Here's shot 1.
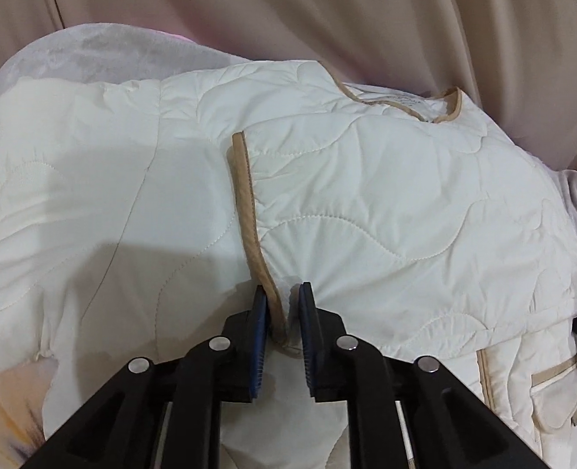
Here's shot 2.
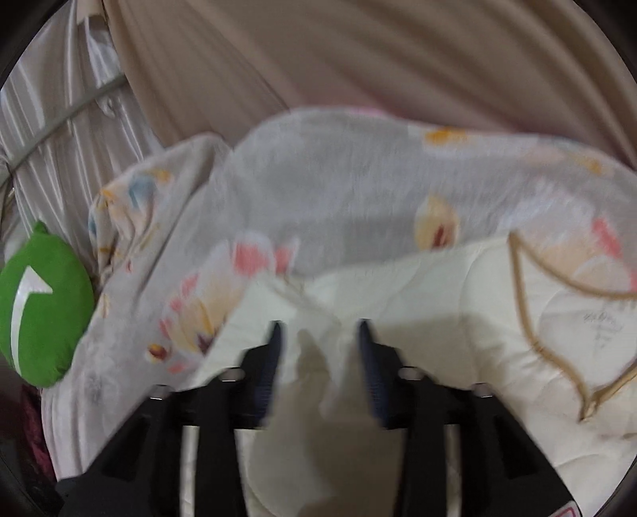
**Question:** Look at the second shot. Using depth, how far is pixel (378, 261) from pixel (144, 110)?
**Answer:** 662 millimetres.

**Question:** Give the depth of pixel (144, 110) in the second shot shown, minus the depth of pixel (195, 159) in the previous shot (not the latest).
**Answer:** 248 millimetres.

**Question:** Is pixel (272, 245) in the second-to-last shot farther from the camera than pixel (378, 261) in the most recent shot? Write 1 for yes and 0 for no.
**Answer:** 0

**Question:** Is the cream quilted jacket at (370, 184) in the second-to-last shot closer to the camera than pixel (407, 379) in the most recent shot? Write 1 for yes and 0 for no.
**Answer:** 0

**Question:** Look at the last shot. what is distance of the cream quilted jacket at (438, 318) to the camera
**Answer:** 152 millimetres.

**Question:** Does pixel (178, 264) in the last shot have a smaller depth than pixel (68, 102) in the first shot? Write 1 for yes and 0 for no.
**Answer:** 0

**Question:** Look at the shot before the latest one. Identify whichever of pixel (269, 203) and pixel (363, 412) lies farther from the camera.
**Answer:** Pixel (269, 203).

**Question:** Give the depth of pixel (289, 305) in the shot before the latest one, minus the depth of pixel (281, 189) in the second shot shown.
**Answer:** -181 millimetres.

